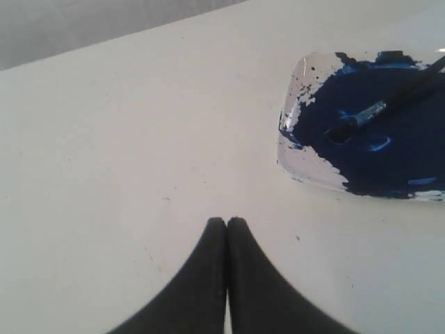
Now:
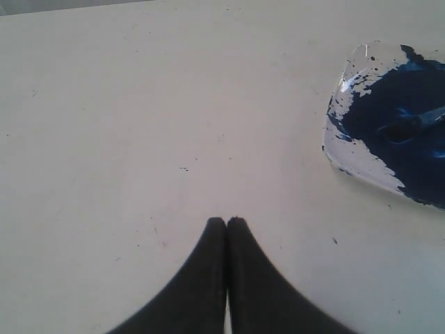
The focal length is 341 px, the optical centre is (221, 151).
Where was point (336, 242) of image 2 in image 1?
[298, 238]
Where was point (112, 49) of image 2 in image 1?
[86, 95]
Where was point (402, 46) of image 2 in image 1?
[336, 53]
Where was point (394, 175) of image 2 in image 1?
[339, 173]
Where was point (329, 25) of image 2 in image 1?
[275, 38]
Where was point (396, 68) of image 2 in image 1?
[334, 73]
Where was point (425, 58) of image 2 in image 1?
[357, 60]
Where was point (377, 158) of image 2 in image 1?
[324, 160]
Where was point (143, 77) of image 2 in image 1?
[118, 118]
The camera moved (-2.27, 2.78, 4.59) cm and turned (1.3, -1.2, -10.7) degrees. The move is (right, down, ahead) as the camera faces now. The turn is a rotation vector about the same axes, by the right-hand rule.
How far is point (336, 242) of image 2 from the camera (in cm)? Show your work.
In image 1: (298, 238)
Lens distortion: small
With the camera's turn undone = (298, 238) rotated by (-1.3, 1.2, 10.7) degrees = (288, 260)
Shift in x = 288 - 336 = -48 px
Pixels from centre = 288 - 221 = 67 px
Depth = (focal length * move right - pixels from centre * move ahead) / shift = (341 * (-2.27) - 67 * 4.59) / (-48) = (-774.07 - 307.53) / (-48) = -1081.6 / (-48) = 22.5 cm
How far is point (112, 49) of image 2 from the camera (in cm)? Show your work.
In image 1: (86, 95)
Lens distortion: small
With the camera's turn undone = (86, 95) rotated by (-1.3, 1.2, 10.7) degrees = (107, 80)
Shift in y = 80 - 49 = 31 px
Pixels from centre = 80 - 151 = -71 px
Depth = (focal length * move down - pixels from centre * move ahead) / shift = (341 * 2.78 - (-71) * 4.59) / 31 = (947.98 - (-325.89)) / 31 = 1273.87 / 31 = 41.1 cm
